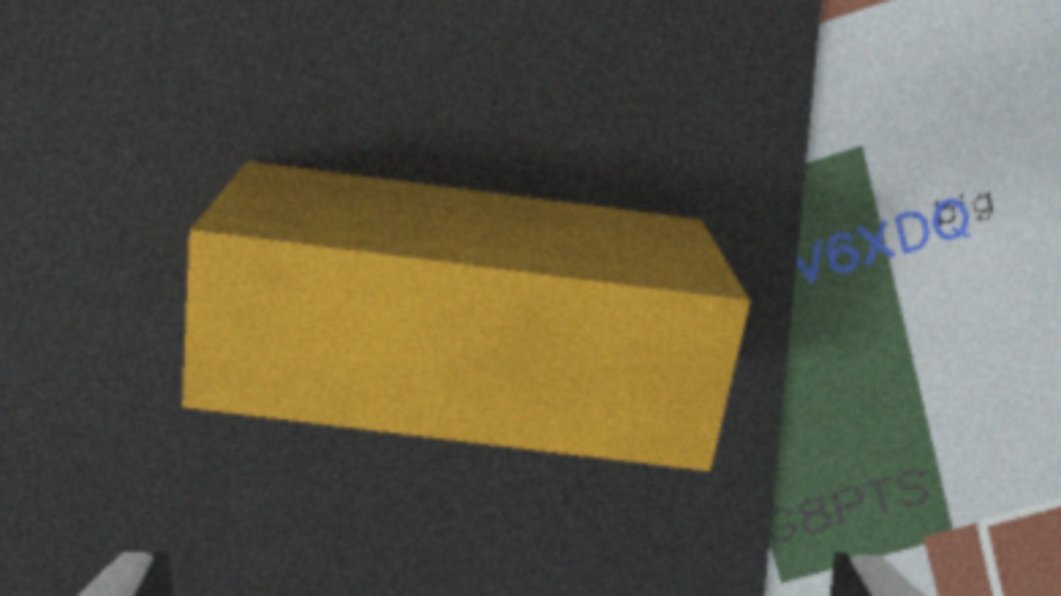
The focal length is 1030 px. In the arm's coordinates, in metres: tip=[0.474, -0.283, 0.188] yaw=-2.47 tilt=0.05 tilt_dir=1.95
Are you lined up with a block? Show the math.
Block: at (461, 317)
Going straight down, the gripper lands at: (497, 293)
Offset right in the image ≈ -0.007 m
Offset up in the image ≈ -0.004 m
Image right, in the arm's axes = (cos(yaw), sin(yaw)) = (cos(-2.47), sin(-2.47)) = (-0.783, -0.622)
Image up, in the arm's axes = (-sin(yaw), cos(yaw)) = (0.622, -0.783)
Move = offset right × image right + offset up × image up = -0.007 × (-0.783, -0.622) + (-0.004) × (0.622, -0.783) = (0.003, 0.007) m
Target = tip + move = (0.474, -0.283) + (0.003, 0.007) = (0.477, -0.276) m
Distance to move = √(0.003² + 0.007²) = 0.008 m
Lined up (within 0.02 m)? 0.008 < 0.02, so yes
